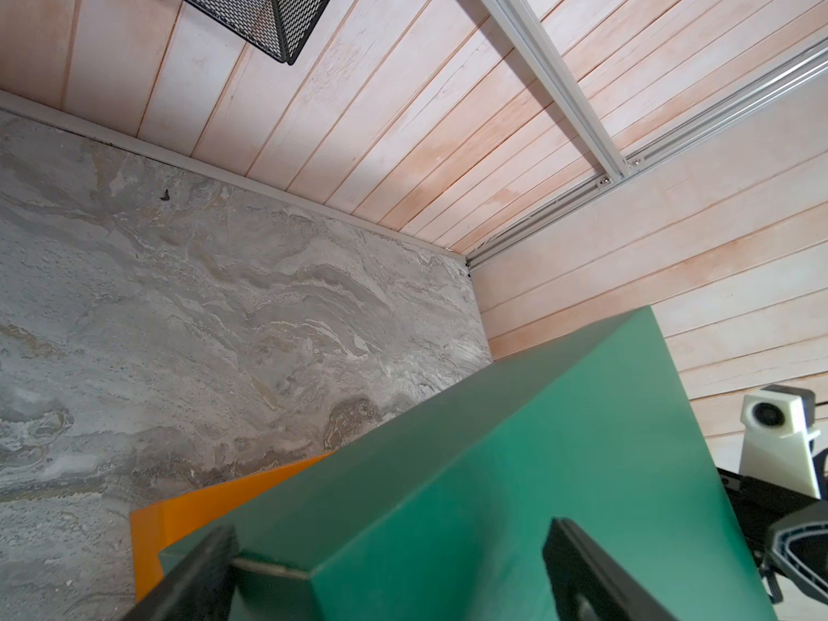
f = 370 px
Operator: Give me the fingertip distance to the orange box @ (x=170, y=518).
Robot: 9.1 inches
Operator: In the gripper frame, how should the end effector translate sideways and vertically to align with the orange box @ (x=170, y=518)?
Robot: left by 6.0 inches and down by 5.3 inches
